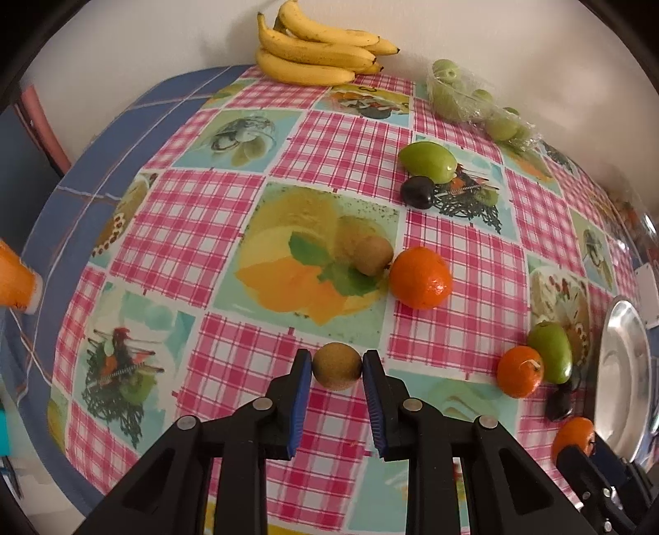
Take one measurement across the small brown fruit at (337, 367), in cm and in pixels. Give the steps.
Real span ≈ 2.6 cm
Edges: (337, 342), (337, 391)
Span in pixels = 391 - 342 = 49 px
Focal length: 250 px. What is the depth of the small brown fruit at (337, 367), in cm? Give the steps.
Distance = focal length × real span / span in pixels = 250 × 2.6 / 49 = 13.3 cm
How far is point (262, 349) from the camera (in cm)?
15.2
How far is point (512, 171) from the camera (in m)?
0.237
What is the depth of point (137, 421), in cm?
12.2
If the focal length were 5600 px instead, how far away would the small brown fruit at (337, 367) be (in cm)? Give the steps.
Distance = focal length × real span / span in pixels = 5600 × 2.6 / 49 = 297.1 cm
